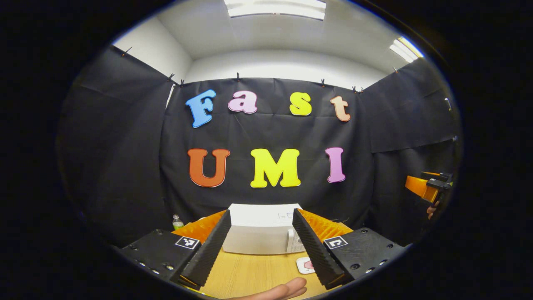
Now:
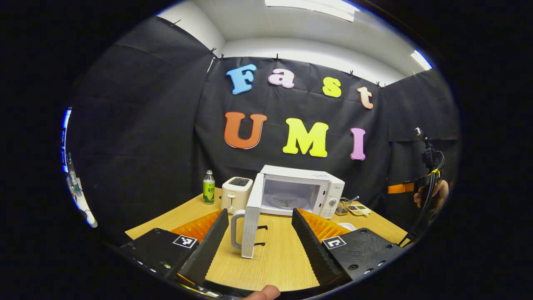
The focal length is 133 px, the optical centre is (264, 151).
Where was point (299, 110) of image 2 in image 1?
[264, 138]
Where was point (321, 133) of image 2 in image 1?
[291, 161]
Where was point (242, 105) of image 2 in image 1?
[203, 140]
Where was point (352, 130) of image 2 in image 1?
[327, 151]
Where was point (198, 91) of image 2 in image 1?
[159, 127]
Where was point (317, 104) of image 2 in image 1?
[285, 128]
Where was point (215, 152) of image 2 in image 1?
[184, 191]
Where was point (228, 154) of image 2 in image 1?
[197, 193]
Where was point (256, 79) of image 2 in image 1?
[215, 107]
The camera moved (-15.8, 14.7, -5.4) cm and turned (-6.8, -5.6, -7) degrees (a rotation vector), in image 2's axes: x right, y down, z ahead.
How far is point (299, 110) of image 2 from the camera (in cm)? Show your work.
In image 1: (264, 138)
Lens distortion: too large to triangulate
Depth ≈ 93.6 cm
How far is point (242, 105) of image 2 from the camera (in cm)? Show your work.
In image 1: (203, 140)
Lens distortion: too large to triangulate
Depth ≈ 94.4 cm
